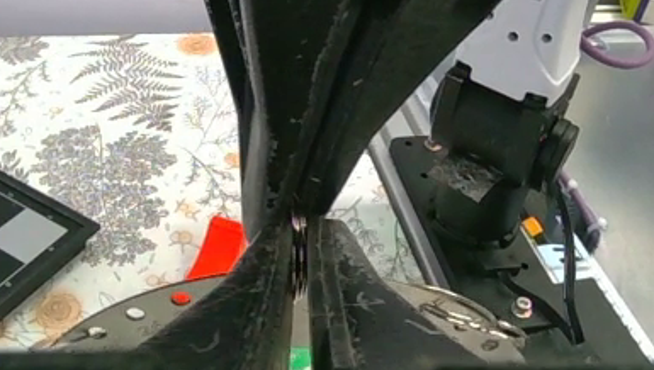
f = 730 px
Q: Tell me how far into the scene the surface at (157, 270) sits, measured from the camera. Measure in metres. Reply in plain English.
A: Looking through the camera, the surface at (157, 270) is about 0.489 m away.
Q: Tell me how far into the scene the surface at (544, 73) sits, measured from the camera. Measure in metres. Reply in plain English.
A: Looking through the camera, the surface at (544, 73) is about 0.408 m away.
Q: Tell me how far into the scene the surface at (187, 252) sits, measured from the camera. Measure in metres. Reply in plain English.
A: Looking through the camera, the surface at (187, 252) is about 0.504 m away.
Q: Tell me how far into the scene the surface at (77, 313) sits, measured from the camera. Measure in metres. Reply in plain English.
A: Looking through the camera, the surface at (77, 313) is about 0.455 m away.
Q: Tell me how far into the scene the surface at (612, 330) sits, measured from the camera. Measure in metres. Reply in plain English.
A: Looking through the camera, the surface at (612, 330) is about 0.494 m away.
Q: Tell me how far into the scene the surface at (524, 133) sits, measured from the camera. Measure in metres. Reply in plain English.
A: Looking through the camera, the surface at (524, 133) is about 0.430 m away.
